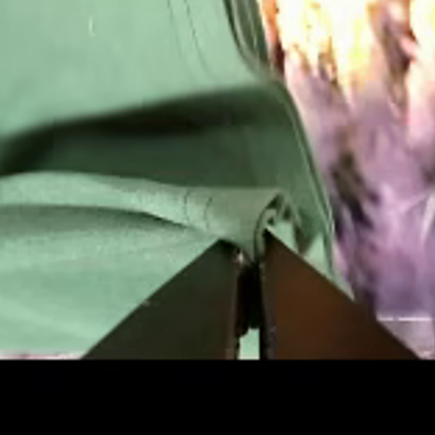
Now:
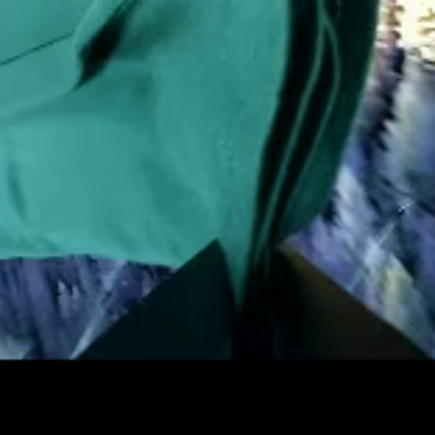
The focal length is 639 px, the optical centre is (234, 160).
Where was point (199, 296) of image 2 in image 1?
on the gripper
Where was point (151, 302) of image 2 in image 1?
on the gripper
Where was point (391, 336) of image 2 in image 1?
on the gripper
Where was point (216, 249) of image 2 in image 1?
on the gripper
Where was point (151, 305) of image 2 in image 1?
on the gripper
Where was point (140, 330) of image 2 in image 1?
on the gripper
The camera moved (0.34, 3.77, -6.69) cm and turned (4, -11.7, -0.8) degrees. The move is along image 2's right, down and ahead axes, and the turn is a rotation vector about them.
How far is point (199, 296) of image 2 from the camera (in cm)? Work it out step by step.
In image 1: it moves with the camera, so can't triangulate
Depth by eye: about 12.0 cm
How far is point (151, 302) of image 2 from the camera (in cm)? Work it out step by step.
In image 1: it moves with the camera, so can't triangulate
Depth by eye: about 11.7 cm
